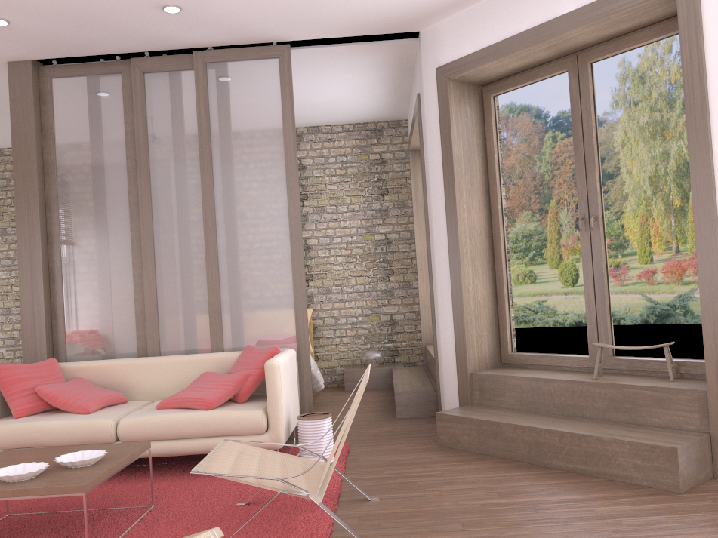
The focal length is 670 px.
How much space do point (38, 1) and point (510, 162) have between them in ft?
11.6

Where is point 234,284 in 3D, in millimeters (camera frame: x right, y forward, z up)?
(-1014, 5471, -123)

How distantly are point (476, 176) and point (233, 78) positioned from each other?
214 cm

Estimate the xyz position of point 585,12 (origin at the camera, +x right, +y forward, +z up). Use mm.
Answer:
(1436, 4230, 1627)

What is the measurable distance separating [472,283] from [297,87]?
2879 mm

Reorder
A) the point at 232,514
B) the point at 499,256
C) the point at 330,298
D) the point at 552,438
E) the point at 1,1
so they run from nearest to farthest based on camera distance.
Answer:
the point at 232,514, the point at 552,438, the point at 1,1, the point at 499,256, the point at 330,298

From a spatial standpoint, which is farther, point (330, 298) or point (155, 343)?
point (330, 298)

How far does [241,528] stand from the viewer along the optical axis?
3.36 metres

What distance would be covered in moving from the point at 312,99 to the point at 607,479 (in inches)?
195

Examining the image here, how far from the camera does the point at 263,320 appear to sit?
5457mm

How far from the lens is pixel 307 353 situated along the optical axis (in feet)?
17.8

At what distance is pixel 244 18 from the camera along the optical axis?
4.99 metres

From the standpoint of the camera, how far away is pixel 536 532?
121 inches

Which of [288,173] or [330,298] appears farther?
[330,298]

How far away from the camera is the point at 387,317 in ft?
27.0

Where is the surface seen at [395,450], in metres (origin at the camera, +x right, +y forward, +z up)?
(0.27, 4.80, -1.31)

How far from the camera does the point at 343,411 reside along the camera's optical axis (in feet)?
21.4

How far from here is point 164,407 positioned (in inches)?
182

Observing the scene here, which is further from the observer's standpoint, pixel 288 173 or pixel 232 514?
pixel 288 173

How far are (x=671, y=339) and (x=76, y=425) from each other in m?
3.90

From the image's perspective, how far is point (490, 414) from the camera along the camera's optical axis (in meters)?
4.67

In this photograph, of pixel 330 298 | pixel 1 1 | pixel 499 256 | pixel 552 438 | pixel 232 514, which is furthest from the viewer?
pixel 330 298

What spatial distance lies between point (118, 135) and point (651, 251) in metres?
4.25
